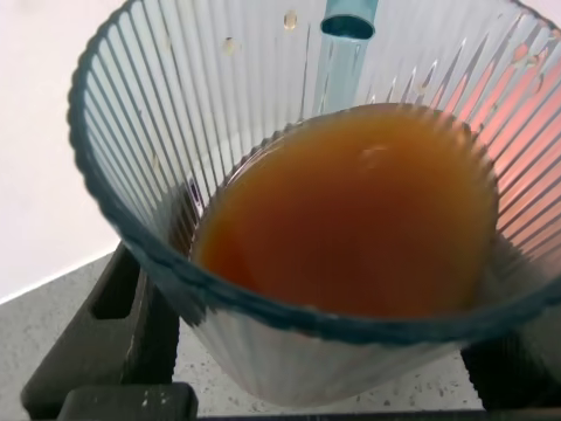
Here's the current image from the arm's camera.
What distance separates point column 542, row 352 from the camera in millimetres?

roughly 70 mm

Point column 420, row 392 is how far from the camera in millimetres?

roughly 213 mm

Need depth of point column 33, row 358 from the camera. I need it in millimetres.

roughly 369 mm

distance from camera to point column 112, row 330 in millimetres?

roughly 73 mm

